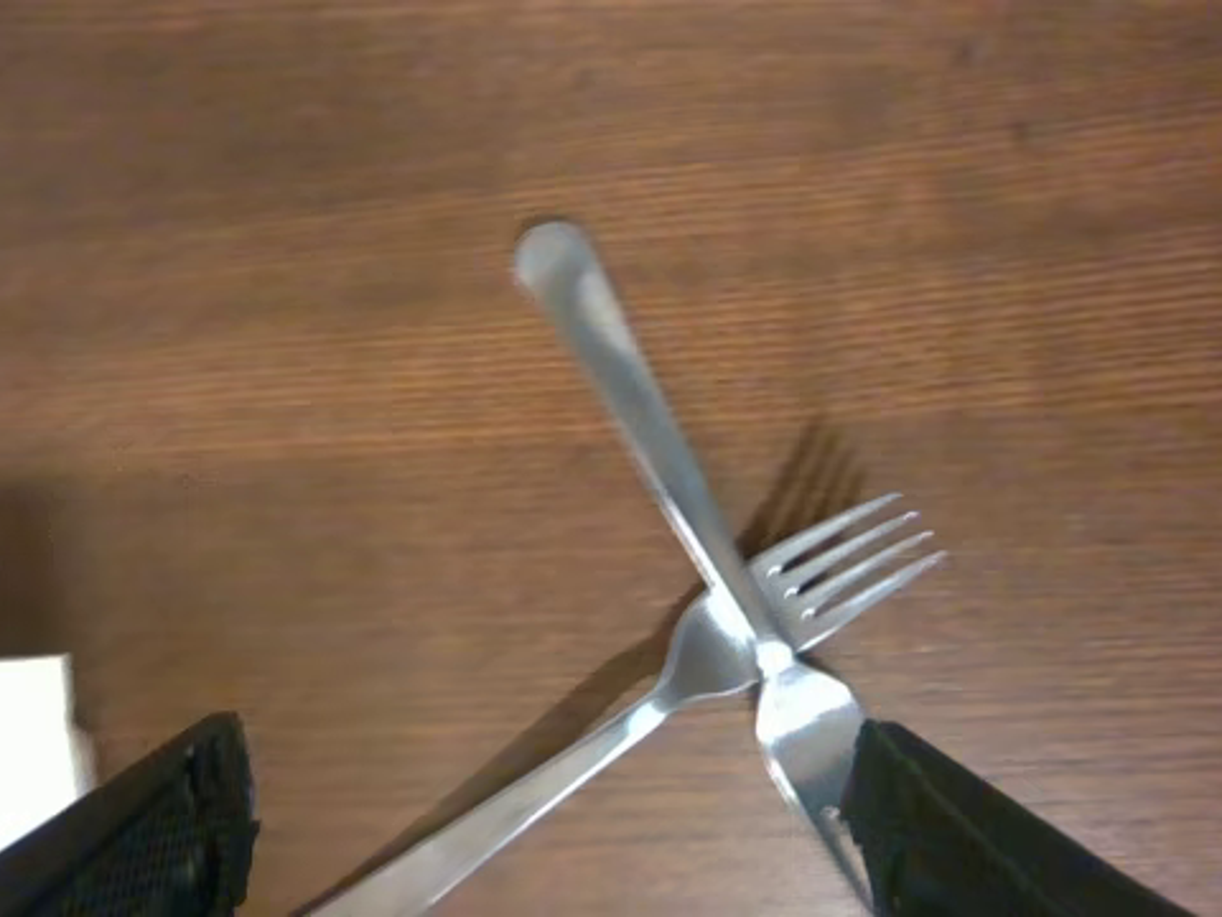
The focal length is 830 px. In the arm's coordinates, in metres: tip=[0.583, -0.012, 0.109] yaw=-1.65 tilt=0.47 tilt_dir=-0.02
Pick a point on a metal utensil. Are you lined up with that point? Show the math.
Metal utensil: pixel (711, 671)
Spot straight below the gripper: (562, 612)
Gap right in the image ≈ 0.037 m
Gap up in the image ≈ -0.014 m
Image right, in the arm's axes = (cos(yaw), sin(yaw)) = (cos(-1.65), sin(-1.65)) = (-0.079, -0.997)
Image up, in the arm's axes = (-sin(yaw), cos(yaw)) = (0.997, -0.079)
Move = gap right · image right + gap up · image up = 0.037 · (-0.079, -0.997) + (-0.014) · (0.997, -0.079) = (-0.017, -0.036) m
New position = tip + move = (0.583, -0.012) + (-0.017, -0.036) = (0.566, -0.048) m
Distance to move = √((-0.017)² + (-0.036)²) = 0.040 m
Lined up (within 0.02 m)? 0.040 ≥ 0.02, so no
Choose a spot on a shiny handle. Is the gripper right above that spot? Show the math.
Shiny handle: pixel (558, 266)
Spot straight below the gripper: (562, 612)
Gap right in the image ≈ -0.001 m
Gap up in the image ≈ 0.087 m
Image right, in the arm's axes = (cos(yaw), sin(yaw)) = (cos(-1.65), sin(-1.65)) = (-0.079, -0.997)
Image up, in the arm's axes = (-sin(yaw), cos(yaw)) = (0.997, -0.079)
Move = gap right · image right + gap up · image up = -0.001 · (-0.079, -0.997) + 0.087 · (0.997, -0.079) = (0.087, -0.006) m
New position = tip + move = (0.583, -0.012) + (0.087, -0.006) = (0.670, -0.018) m
Distance to move = √(0.087² + (-0.006)²) = 0.087 m
Lined up (within 0.02 m)? 0.087 ≥ 0.02, so no
